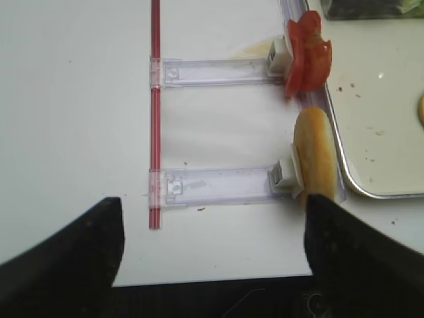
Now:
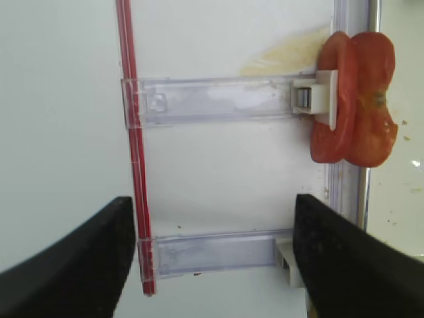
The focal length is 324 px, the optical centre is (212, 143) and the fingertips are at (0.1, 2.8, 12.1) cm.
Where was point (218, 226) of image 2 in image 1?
[219, 161]
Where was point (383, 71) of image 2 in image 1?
[314, 21]
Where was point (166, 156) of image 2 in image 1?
[177, 108]
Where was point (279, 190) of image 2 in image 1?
[266, 134]
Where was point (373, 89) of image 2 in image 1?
[312, 33]
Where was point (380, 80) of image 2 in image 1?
[314, 26]
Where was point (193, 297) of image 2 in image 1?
[197, 234]
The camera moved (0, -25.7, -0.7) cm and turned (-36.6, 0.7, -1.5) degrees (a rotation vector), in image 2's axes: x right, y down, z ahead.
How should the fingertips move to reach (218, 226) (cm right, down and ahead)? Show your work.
Match in image 1: (219, 161)
Lens distortion: small
Without the rotation = (219, 161) rotated by (36.6, -0.7, 1.5) degrees = (218, -71)
Shift in y = -71 − 226 = -297 px
Pixels from centre = -71 − 143 = -214 px
Depth = (focal length × move down − pixels from centre × move ahead) / shift = (324 × (-25.7) − (-214) × (-0.7)) / (-297) = (-8326.8 − 149.8) / (-297) = -8476.6 / (-297) = 28.5 cm
Right of the camera = (x − centre x) × depth / focal length = (218 − 212) × 28.5 / 324 = 0.5 cm
Down from the camera = (y − centre y) × depth / focal length = (226 − 143) × 28.5 / 324 = 7.3 cm
From the fingertips = (right, down, depth) − fingertips = (0.5, 7.3, 28.5) − (0.1, 2.8, 12.1) = (0.4, 4.5, 16.4) cm
Would the fingertips close on that exact spot? no
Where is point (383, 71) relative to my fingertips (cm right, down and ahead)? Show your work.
Match in image 1: (314, 21)
Lens distortion: small
Without the rotation = (314, 21) rotated by (36.6, -0.7, 1.5) degrees = (390, -351)
Shift in y = -351 − 71 = -422 px
Pixels from centre = -351 − 143 = -494 px
Depth = (focal length × move down − pixels from centre × move ahead) / shift = (324 × (-25.7) − (-494) × (-0.7)) / (-422) = (-8326.8 − 345.8) / (-422) = -8672.6 / (-422) = 20.6 cm
Right of the camera ≈ 10.7 cm
Down from the camera ≈ -4.5 cm
From the fingertips = (right, down, depth) − fingertips = (10.7, -4.5, 20.6) − (0.1, 2.8, 12.1) = (10.6, -7.3, 8.5) cm
Would the fingertips close on that exact spot? no
